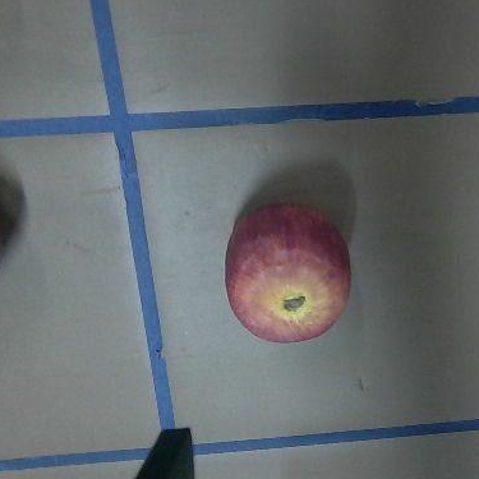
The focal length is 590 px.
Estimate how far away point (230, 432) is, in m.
0.429
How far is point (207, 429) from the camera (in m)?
0.427
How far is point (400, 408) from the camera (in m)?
0.434
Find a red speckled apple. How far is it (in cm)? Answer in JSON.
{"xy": [288, 273], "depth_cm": 31.8}
